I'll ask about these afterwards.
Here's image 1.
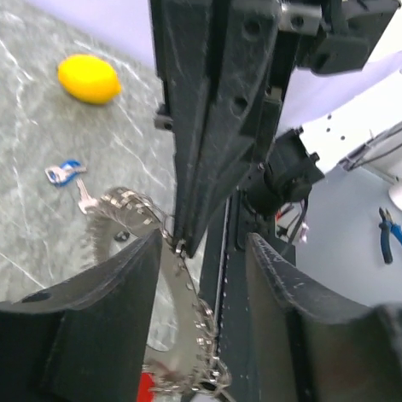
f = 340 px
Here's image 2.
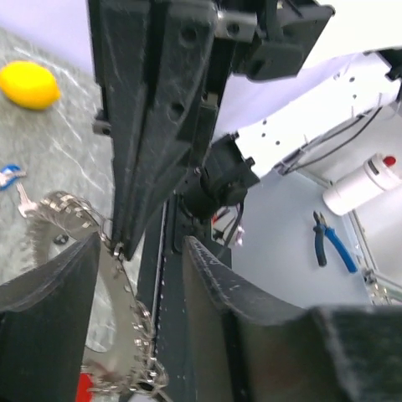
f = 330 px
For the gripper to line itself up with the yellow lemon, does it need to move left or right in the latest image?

left

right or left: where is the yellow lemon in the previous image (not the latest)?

left

